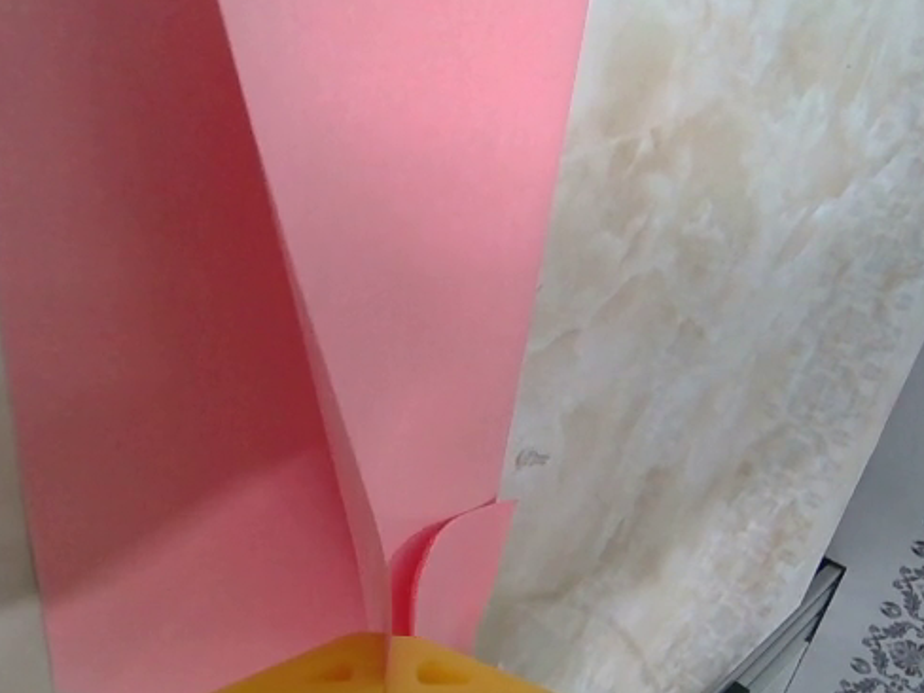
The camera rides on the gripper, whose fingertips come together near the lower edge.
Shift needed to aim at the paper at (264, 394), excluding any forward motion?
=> left: 1.7 centimetres and up: 2.7 centimetres
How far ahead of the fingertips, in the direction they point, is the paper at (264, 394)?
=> 2.5 centimetres
